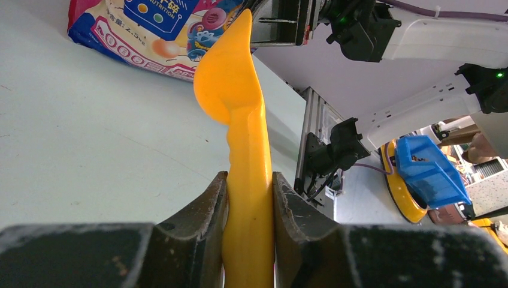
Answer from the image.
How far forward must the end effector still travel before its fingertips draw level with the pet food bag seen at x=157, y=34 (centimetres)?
24.6 centimetres
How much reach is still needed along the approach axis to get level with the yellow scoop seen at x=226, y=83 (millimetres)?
50 millimetres
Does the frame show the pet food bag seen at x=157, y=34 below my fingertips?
no
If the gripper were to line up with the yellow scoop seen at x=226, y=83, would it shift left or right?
left
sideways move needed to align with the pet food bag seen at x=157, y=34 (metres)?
left 0.126 metres
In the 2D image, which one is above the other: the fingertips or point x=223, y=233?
the fingertips
